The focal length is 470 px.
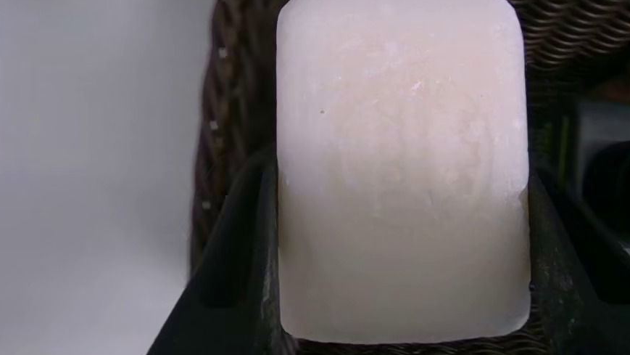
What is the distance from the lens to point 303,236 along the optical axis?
0.380 ft

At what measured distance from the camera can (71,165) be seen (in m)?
0.25

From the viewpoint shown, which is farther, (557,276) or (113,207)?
(113,207)

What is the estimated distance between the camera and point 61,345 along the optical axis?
9.41 inches

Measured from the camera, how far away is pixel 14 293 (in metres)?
0.24

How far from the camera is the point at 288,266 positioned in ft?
0.38

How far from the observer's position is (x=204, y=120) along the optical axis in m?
0.15

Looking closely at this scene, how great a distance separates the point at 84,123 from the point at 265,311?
201 mm

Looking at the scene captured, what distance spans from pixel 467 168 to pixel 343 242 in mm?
35

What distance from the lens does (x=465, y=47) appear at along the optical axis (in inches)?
4.41

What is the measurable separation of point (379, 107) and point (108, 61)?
194mm

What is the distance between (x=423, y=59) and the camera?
0.368ft

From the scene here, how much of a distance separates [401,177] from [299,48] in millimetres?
41

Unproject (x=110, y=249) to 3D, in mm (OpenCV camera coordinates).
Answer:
(-101, 36, 245)

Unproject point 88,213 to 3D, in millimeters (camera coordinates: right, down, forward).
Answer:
(-113, 18, 247)

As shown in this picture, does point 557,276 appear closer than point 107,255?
Yes

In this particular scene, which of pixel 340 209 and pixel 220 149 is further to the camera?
pixel 220 149

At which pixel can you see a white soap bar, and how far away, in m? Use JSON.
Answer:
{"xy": [401, 156], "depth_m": 0.111}
